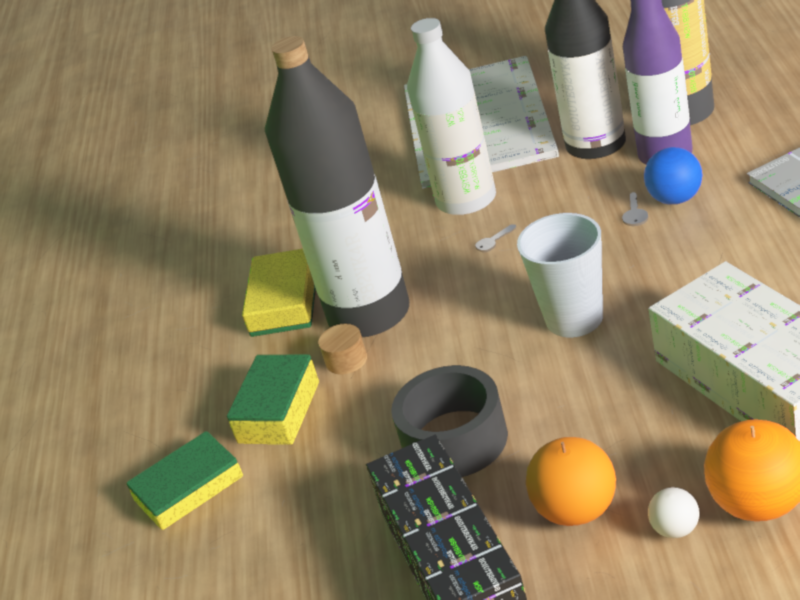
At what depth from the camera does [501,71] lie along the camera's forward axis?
176.4 centimetres

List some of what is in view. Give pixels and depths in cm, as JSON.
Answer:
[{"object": "cylinder", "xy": [343, 349], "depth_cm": 136.7}, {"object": "cup", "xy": [567, 280], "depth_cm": 129.8}]

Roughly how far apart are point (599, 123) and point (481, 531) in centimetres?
61.3

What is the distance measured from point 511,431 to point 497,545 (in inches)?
8.01

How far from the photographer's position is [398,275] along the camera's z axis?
141.4 cm

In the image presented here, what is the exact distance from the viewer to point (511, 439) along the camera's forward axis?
4.134 feet

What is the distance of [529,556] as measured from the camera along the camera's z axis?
1.149 metres

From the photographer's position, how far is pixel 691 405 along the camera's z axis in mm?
1243

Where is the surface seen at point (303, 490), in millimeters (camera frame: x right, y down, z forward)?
(-87, 171, 1268)

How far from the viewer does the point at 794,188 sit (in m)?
1.436

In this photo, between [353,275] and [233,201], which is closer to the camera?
[353,275]

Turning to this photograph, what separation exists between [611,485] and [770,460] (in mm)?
130

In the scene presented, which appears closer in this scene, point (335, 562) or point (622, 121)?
point (335, 562)

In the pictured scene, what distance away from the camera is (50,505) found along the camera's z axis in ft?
4.359

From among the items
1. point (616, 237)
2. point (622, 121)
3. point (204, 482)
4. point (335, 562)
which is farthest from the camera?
point (622, 121)

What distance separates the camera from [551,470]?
1130 mm

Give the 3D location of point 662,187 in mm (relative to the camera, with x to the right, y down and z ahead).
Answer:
(269, -115, 1448)

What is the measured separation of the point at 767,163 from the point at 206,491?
67.4 centimetres
